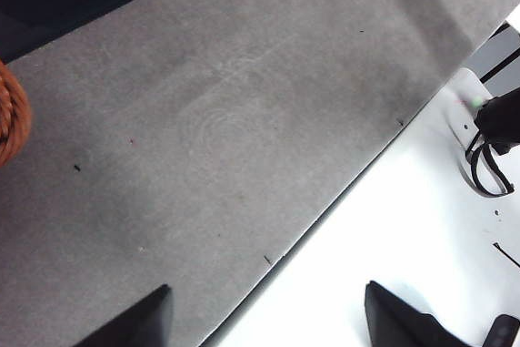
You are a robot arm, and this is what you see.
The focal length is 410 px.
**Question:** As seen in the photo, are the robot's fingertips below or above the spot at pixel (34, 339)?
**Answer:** Above.

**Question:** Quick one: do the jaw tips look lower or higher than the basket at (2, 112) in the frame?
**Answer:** Lower.

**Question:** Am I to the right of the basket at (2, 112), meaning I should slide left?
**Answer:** Yes.

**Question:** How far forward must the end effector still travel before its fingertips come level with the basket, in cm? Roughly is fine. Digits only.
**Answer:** 12

